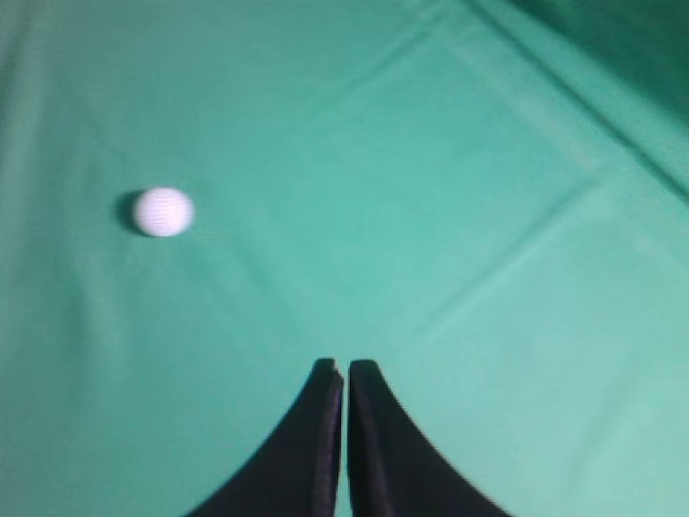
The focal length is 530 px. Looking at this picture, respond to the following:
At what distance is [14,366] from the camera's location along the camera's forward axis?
0.421m

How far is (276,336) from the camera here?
0.438 meters

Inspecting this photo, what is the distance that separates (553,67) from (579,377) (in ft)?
1.029

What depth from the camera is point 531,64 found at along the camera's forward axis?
55.5cm

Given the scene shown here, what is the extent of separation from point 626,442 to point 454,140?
0.972 feet

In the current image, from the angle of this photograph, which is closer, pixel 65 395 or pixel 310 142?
pixel 65 395

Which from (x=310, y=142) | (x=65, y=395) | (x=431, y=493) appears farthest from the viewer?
(x=310, y=142)

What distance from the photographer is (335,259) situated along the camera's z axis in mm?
467

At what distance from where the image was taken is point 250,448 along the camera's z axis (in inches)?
15.73

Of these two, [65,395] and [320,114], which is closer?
[65,395]

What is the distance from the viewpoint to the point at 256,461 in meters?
0.076

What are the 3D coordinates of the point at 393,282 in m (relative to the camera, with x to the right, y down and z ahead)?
(0.041, 0.038, 0.460)

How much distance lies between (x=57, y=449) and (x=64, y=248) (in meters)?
0.164

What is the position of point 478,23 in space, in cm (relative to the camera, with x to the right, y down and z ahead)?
(14.3, -23.4, 57.6)

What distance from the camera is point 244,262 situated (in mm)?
463

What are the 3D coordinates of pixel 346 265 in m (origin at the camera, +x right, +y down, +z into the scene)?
(-0.001, 0.023, 0.465)

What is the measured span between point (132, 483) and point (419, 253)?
0.945 ft

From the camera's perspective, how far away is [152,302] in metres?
0.445

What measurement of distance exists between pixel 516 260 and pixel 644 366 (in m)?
0.131

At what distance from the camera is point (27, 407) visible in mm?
409

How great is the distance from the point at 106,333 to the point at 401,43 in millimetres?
403

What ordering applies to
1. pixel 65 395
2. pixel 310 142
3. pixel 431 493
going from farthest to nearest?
pixel 310 142 > pixel 65 395 > pixel 431 493

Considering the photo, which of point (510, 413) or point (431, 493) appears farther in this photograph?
point (510, 413)
